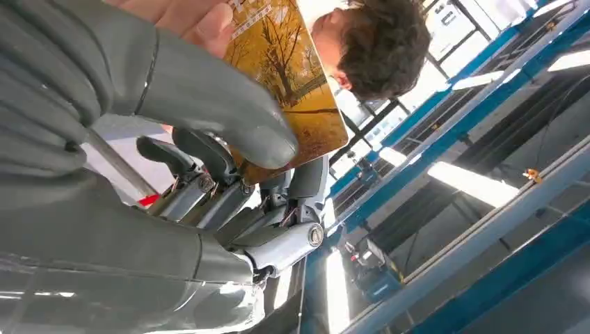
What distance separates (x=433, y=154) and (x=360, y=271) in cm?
258.0

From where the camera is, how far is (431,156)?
4.167 meters

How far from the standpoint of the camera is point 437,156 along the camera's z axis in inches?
164.29

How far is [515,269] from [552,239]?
0.884 ft

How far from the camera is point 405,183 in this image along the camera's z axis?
4.249 m

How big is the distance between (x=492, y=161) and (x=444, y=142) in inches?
37.17

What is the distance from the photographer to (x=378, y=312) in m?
2.182

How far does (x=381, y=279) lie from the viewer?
6.734 feet

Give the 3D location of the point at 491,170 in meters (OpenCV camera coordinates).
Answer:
(2.147, 0.018, 3.266)

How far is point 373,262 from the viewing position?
2.114 m

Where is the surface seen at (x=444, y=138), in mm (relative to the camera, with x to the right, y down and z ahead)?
(2056, -416, 4113)

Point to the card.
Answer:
(292, 91)

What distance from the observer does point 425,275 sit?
2.180m

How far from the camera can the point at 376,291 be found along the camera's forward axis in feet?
6.672
